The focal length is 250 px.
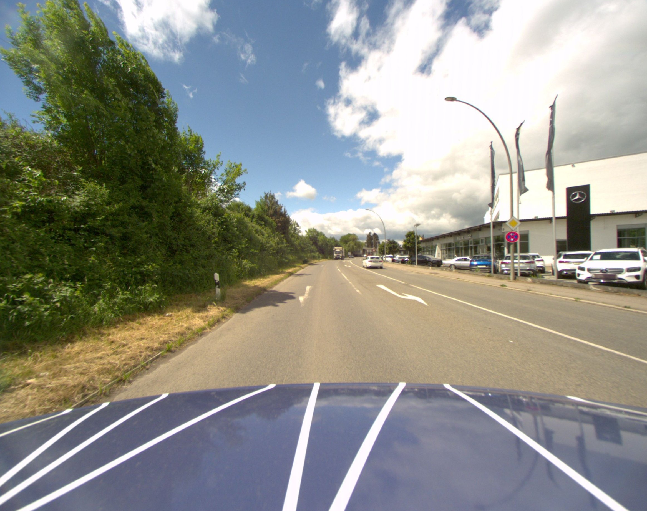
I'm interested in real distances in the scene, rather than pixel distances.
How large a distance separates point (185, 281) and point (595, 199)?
125 ft

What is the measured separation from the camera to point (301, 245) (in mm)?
48569

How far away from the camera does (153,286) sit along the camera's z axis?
7.75 meters

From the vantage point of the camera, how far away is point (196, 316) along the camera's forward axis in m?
6.90

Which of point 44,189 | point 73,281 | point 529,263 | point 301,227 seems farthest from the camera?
point 301,227

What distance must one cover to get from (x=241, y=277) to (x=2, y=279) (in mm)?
9247

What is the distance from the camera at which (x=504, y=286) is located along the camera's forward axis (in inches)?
517

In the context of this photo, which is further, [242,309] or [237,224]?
[237,224]

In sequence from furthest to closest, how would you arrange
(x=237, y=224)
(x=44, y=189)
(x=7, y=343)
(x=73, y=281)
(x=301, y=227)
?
(x=301, y=227) → (x=237, y=224) → (x=44, y=189) → (x=73, y=281) → (x=7, y=343)

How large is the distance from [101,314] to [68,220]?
2.57 metres

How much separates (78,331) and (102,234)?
3.42 m

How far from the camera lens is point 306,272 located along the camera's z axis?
22658mm

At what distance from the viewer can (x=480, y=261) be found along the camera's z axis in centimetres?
2016

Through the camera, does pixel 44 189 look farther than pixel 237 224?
No

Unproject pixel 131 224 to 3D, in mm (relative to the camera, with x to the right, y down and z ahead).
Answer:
(-5977, -962, 7696)

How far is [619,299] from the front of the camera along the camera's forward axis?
885cm

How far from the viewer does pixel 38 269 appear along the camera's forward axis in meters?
4.95

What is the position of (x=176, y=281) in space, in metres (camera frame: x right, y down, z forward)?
(-4.93, 0.88, 8.29)

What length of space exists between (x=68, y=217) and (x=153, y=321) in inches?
123

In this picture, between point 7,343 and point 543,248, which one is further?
point 543,248

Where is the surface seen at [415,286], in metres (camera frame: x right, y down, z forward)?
(4.67, 1.61, 13.07)

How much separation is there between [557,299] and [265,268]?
630 inches

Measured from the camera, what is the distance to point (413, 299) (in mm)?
9330
